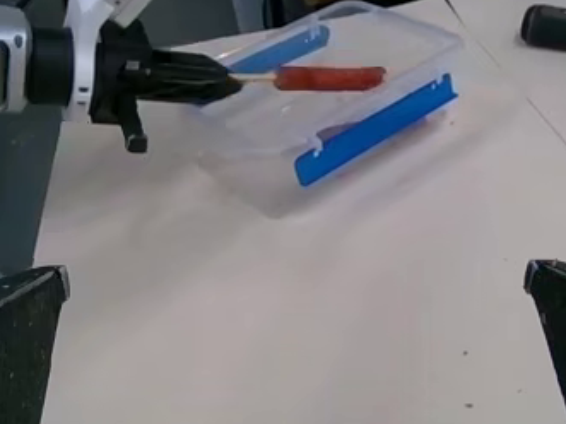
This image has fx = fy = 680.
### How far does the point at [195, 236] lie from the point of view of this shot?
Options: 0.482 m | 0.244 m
0.482 m

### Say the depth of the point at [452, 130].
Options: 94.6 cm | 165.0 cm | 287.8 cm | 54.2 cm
54.2 cm

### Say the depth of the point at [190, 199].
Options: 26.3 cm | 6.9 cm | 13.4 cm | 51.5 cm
51.5 cm

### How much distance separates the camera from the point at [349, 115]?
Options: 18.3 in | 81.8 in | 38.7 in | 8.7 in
18.3 in

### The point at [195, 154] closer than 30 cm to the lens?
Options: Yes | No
No

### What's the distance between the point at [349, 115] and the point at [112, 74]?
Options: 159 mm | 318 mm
159 mm

